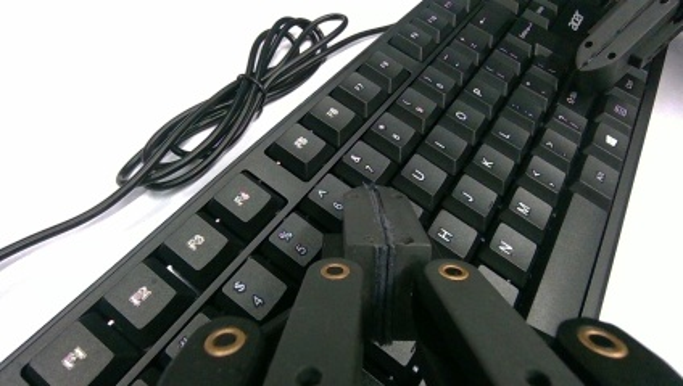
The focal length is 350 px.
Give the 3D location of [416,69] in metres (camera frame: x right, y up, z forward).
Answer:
(0.034, 0.056, 0.159)

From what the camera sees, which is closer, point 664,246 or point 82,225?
point 82,225

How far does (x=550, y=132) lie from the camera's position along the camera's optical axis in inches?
5.81

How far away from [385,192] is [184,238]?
0.195 ft

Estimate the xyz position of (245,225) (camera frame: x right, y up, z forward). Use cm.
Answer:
(-2.9, -1.0, 10.6)

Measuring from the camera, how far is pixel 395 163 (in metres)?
0.129

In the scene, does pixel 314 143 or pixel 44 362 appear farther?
pixel 314 143

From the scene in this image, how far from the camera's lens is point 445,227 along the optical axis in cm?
11.6

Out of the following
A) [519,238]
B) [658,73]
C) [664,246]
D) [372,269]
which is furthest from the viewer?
[658,73]

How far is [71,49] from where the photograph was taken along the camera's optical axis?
16.2 centimetres

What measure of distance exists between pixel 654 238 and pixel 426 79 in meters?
0.120

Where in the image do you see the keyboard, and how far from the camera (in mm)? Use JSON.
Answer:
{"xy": [451, 135], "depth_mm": 137}

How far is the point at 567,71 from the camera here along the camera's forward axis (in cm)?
17.6

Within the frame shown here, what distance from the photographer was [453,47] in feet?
0.550

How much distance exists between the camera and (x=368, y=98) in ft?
0.457

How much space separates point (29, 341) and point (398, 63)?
6.09 inches

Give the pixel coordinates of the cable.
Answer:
(234, 97)

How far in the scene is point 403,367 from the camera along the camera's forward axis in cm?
8.9

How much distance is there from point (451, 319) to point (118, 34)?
19.9cm
